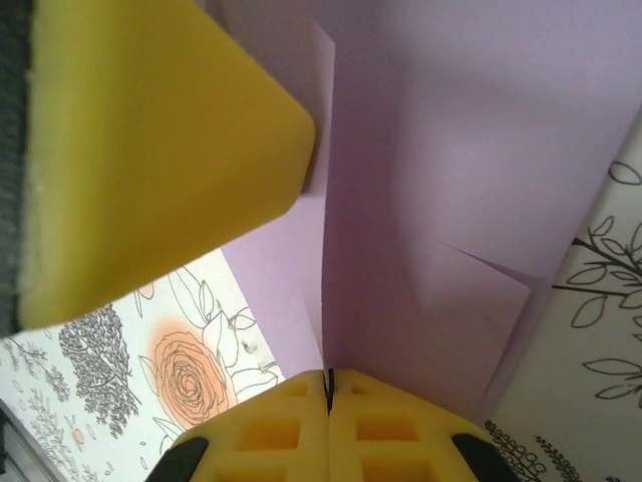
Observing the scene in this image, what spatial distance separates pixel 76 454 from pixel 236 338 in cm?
14.4

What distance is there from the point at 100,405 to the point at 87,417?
0.058 feet

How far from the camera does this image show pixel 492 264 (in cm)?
7.3

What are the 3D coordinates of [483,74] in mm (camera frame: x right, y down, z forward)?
(28, -29, 68)

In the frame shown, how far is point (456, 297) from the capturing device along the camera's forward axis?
0.256 feet

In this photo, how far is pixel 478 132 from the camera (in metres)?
0.070

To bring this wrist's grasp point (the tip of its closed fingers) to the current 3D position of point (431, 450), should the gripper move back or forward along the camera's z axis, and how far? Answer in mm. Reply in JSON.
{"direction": "back", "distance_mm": 34}

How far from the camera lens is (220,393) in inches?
4.91

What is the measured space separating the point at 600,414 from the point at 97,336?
17.0 cm

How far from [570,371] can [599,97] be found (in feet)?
0.155

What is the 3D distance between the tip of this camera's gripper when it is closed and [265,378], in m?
0.027

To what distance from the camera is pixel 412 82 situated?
7.4 cm

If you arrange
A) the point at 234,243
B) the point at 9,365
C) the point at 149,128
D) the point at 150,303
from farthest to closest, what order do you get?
the point at 9,365
the point at 150,303
the point at 234,243
the point at 149,128

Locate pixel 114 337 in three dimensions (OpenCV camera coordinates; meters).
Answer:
(-0.083, 0.038, 0.154)

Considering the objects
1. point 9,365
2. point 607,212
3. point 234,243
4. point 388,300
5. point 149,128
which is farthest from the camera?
point 9,365

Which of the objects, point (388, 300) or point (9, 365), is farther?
point (9, 365)

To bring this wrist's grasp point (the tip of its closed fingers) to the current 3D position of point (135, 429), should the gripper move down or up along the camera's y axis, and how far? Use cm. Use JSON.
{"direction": "down", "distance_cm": 4.1}

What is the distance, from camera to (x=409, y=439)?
70mm

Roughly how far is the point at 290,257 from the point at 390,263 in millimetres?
28

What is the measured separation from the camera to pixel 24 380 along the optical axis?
213mm

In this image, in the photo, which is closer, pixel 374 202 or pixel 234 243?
pixel 374 202

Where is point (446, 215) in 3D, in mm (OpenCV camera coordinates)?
(24, -5, 76)

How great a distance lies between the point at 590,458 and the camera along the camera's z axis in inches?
2.81

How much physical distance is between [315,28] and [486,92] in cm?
4.0

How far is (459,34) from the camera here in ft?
0.226

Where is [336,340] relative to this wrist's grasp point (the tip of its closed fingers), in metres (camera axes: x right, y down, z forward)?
(0.002, -0.011, 0.002)
